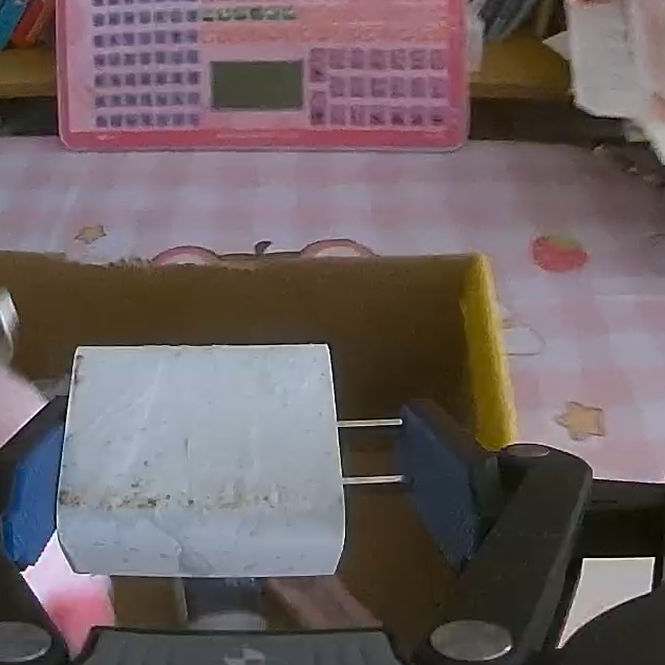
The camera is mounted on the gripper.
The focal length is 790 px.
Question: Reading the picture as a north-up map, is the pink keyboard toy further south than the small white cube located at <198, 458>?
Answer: no

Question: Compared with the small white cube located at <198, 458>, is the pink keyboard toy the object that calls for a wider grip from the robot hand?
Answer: yes

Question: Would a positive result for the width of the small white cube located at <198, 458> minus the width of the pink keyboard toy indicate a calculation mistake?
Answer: yes

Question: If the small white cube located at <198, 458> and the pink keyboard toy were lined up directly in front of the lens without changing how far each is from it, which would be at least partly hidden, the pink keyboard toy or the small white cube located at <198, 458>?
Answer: the pink keyboard toy

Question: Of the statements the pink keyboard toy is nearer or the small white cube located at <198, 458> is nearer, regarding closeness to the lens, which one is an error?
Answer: the pink keyboard toy is nearer

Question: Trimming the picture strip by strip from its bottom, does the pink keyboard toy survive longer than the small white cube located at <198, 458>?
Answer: yes

